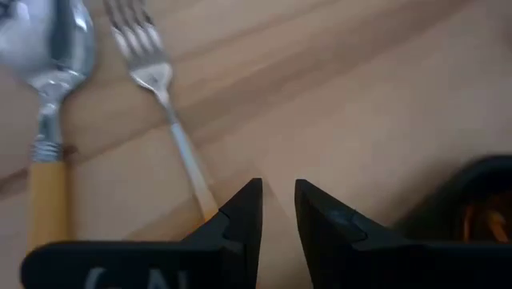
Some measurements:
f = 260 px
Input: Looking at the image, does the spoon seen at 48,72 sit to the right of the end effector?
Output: nope
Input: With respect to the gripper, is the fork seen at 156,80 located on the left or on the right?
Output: Left, as far as I can tell.
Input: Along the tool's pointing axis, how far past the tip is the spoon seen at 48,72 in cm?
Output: Estimated 2.9 cm.
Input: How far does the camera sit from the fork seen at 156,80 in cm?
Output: Around 13.9 cm.
